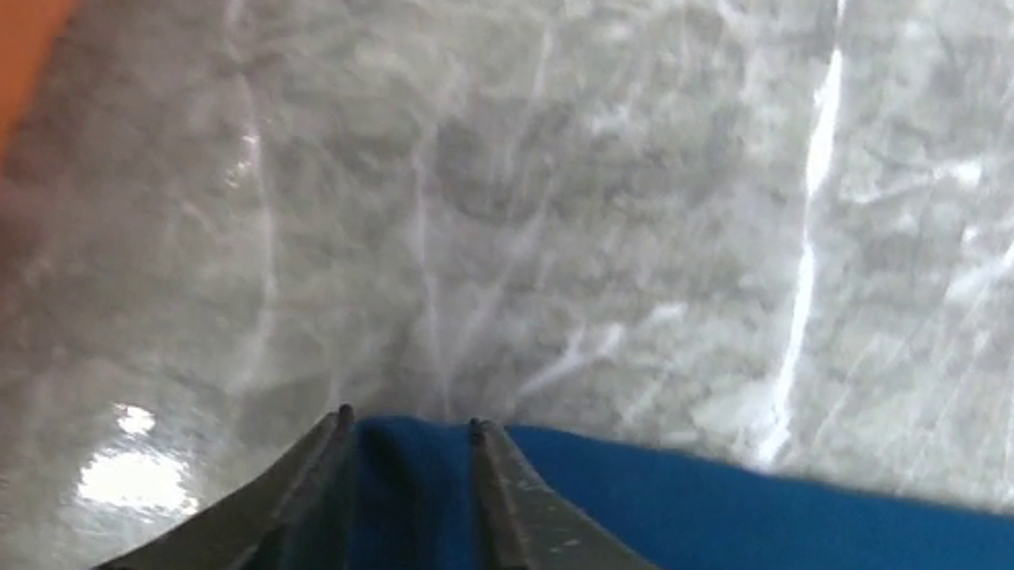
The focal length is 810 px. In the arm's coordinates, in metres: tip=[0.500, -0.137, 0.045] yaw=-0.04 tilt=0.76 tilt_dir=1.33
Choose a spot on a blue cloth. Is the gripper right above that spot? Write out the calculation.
Blue cloth: pixel (722, 527)
Spot straight below the gripper: (393, 401)
Error right in the image ≈ 0.078 m
Error up in the image ≈ -0.033 m
Image right, in the arm's axes = (cos(yaw), sin(yaw)) = (cos(-0.04), sin(-0.04)) = (0.999, -0.040)
Image up, in the arm's axes = (-sin(yaw), cos(yaw)) = (0.040, 0.999)
Move = error right × image right + error up × image up = 0.078 × (0.999, -0.040) + (-0.033) × (0.040, 0.999) = (0.077, -0.036) m
Target = tip + move = (0.500, -0.137) + (0.077, -0.036) = (0.577, -0.173) m
Length of the move = √(0.077² + (-0.036)²) = 0.085 m
Lined up (within 0.02 m)? 0.085 ≥ 0.02, so no
